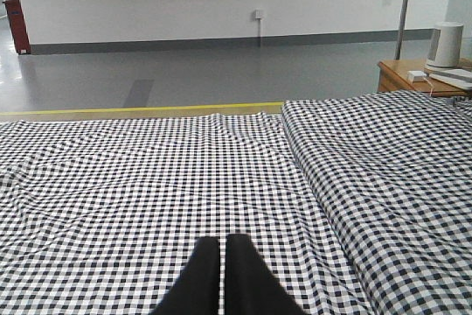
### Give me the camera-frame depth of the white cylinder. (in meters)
1.81 m

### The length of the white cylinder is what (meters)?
0.18 m

